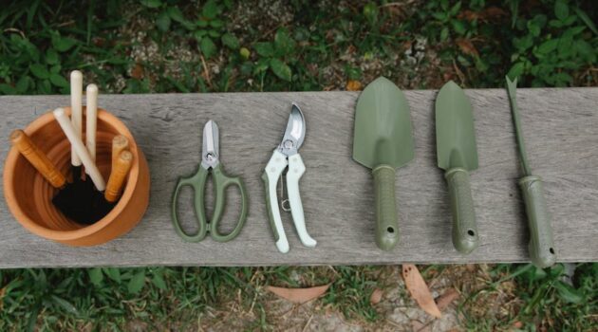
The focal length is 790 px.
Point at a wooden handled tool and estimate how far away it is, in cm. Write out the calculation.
Pixel: (76, 112)
Edges: (76, 70), (76, 175)
Apparent span = 175 - 70 = 105 px
Actual span: about 12.4 cm
Depth = focal length * actual span / apparent span = 790 * 12.4 / 105 = 93.3 cm
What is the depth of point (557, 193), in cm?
110.8
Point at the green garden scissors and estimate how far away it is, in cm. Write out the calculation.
Pixel: (218, 192)
Edges: (202, 239), (212, 120)
Apparent span = sqrt((212 - 202)^2 + (239 - 120)^2) = 119 px
Actual span: about 16.5 cm
Depth = focal length * actual span / apparent span = 790 * 16.5 / 119 = 109.5 cm
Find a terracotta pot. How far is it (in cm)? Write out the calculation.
Pixel: (42, 193)
Edges: (4, 179), (148, 189)
Apparent span = sqrt((148 - 4)^2 + (189 - 179)^2) = 144 px
Actual span: about 17.9 cm
Depth = focal length * actual span / apparent span = 790 * 17.9 / 144 = 98.2 cm
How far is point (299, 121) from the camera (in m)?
1.116
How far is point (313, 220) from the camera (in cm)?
109.6
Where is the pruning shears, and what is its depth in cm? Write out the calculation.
Pixel: (292, 181)
Edges: (285, 251), (294, 103)
Apparent span = sqrt((294 - 285)^2 + (251 - 103)^2) = 148 px
Actual span: about 20.7 cm
Depth = focal length * actual span / apparent span = 790 * 20.7 / 148 = 110.5 cm
